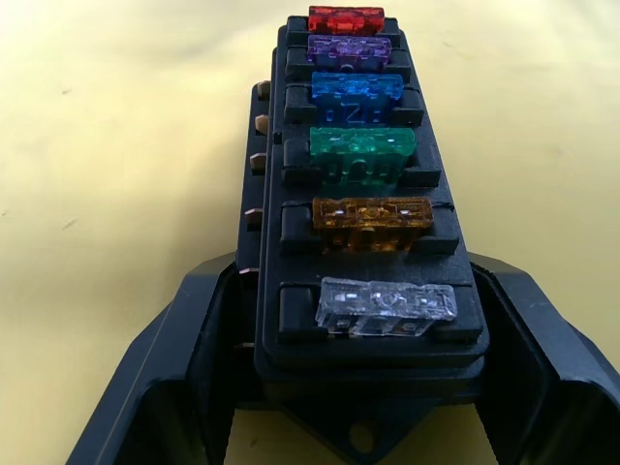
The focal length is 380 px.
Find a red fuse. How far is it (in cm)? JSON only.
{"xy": [325, 19], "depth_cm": 10.7}
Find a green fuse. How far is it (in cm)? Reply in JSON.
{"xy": [364, 155], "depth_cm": 7.5}
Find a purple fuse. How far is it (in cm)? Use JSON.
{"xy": [330, 52], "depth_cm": 9.8}
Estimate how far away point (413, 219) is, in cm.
6.7
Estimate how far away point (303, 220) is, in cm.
7.0
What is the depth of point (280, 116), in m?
0.094
